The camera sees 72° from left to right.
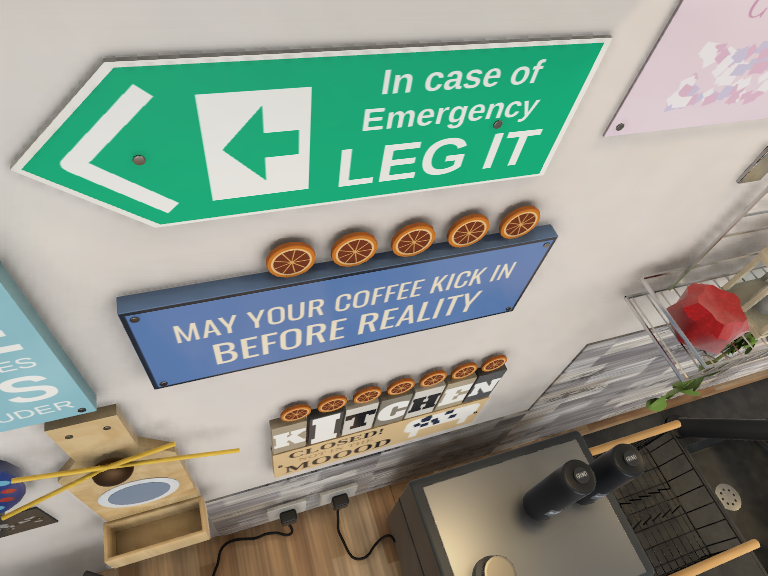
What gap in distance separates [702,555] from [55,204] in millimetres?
1569

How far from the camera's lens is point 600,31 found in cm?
37.8

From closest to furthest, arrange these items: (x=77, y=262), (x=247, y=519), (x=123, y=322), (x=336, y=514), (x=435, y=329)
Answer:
(x=77, y=262), (x=123, y=322), (x=435, y=329), (x=247, y=519), (x=336, y=514)

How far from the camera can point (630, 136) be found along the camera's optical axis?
1.600 ft

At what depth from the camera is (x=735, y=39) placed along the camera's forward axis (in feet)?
1.388

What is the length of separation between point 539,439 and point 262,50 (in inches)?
53.08

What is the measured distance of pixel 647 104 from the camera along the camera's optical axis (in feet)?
1.487

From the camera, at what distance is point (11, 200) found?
337 millimetres

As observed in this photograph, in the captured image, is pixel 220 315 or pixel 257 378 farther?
pixel 257 378

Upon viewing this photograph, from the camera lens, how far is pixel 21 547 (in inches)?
33.46

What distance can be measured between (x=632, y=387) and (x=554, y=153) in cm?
100.8

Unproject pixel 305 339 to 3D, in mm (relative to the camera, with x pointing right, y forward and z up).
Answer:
(-84, 562, -55)

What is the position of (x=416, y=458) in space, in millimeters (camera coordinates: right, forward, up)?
(73, 1181, -382)

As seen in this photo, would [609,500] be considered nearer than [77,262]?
No

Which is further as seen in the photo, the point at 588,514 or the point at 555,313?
the point at 588,514

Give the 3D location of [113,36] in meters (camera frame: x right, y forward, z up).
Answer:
(-0.143, 0.277, 0.133)

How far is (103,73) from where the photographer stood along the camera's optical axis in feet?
0.940

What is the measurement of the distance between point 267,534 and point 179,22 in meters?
1.168

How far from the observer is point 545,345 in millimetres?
867

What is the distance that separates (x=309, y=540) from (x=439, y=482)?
1.318 feet

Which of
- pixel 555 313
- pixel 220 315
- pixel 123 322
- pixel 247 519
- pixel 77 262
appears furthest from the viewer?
pixel 247 519

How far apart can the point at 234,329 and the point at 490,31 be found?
0.337 meters

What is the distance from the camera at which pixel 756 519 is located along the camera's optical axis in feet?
5.163
